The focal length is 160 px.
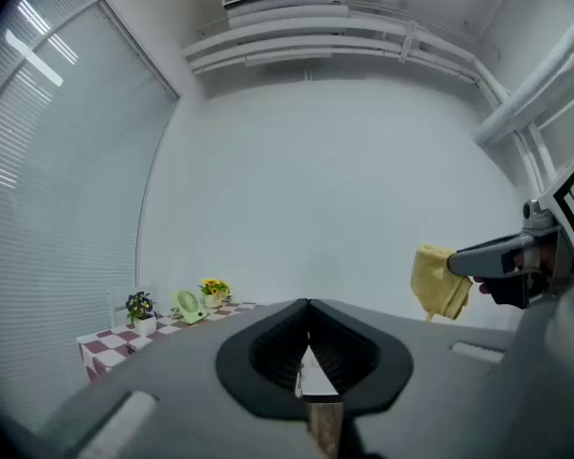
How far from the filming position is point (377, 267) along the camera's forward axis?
876mm

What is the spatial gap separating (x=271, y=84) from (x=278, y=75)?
16.7 centimetres

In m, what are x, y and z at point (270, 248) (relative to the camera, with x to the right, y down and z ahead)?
(-0.105, 0.121, 1.015)

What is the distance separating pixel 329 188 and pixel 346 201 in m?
0.141

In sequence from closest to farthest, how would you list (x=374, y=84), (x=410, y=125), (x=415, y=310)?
(x=415, y=310) < (x=410, y=125) < (x=374, y=84)

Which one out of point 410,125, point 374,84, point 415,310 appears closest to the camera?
point 415,310

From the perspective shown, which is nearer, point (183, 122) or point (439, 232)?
point (439, 232)

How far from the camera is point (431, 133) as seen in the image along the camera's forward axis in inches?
36.20

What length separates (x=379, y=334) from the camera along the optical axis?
0.059 m

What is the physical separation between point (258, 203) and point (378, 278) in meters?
0.906

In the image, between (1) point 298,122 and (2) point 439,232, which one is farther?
(1) point 298,122

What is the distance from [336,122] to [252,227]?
102.9cm

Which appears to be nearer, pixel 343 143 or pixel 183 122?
pixel 343 143

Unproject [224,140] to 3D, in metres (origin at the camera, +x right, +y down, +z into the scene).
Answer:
(-0.546, -0.743, 1.234)

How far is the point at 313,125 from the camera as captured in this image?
1.109 m

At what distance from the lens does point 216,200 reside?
3.743 feet

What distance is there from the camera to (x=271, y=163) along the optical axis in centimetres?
111.2

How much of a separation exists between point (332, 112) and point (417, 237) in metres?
1.154

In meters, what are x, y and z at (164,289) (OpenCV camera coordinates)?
(-0.922, 0.453, 1.059)

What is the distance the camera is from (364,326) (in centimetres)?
6.7

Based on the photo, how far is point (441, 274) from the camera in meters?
0.135

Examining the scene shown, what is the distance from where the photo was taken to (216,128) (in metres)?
1.282

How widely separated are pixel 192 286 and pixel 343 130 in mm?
1595
